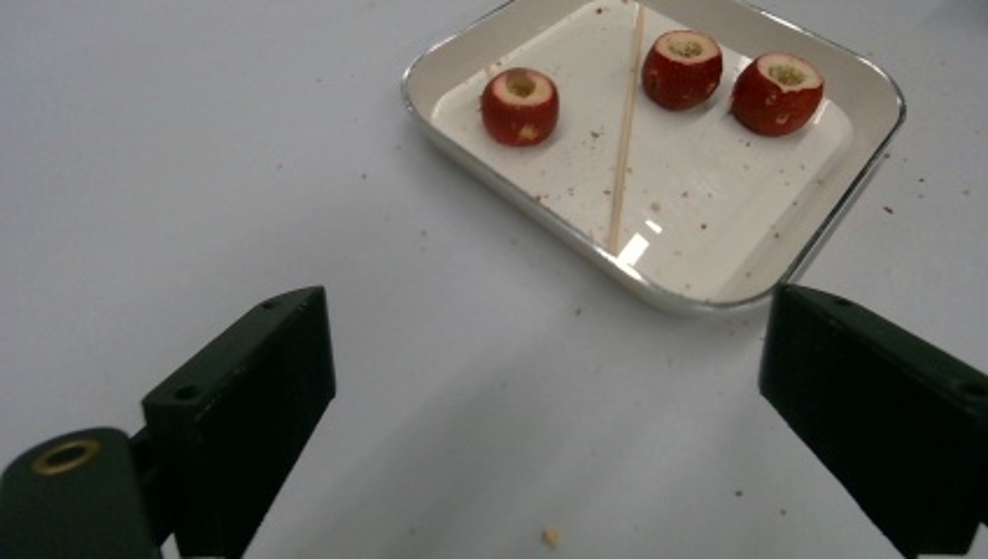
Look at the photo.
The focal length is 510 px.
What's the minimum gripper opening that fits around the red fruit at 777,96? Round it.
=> It's about 3 cm across.
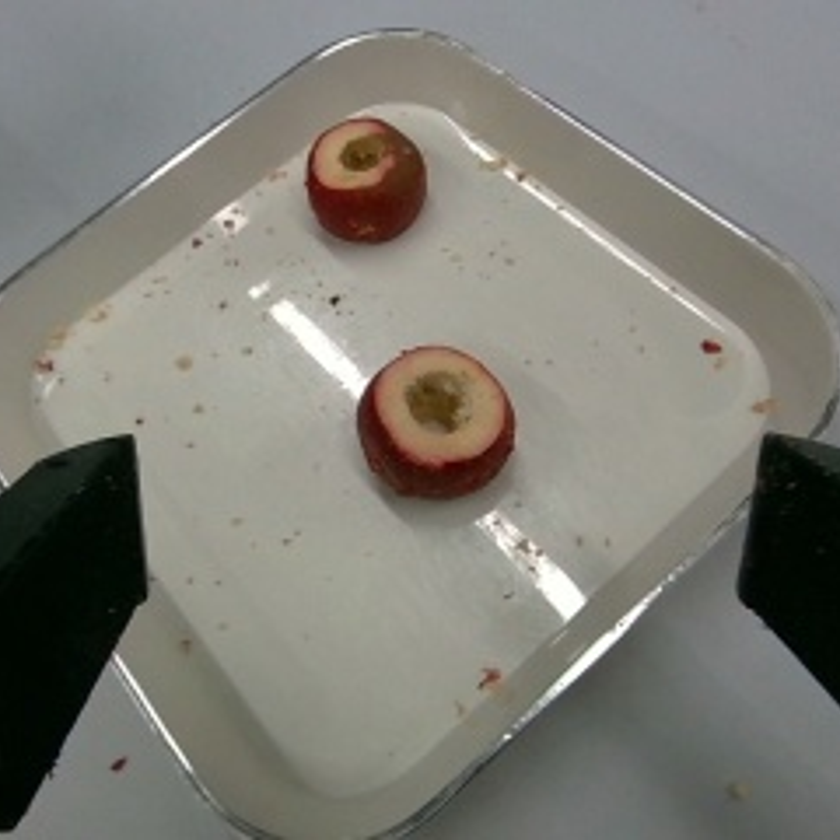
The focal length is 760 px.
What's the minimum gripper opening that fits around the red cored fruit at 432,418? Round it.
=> It's about 3 cm across.
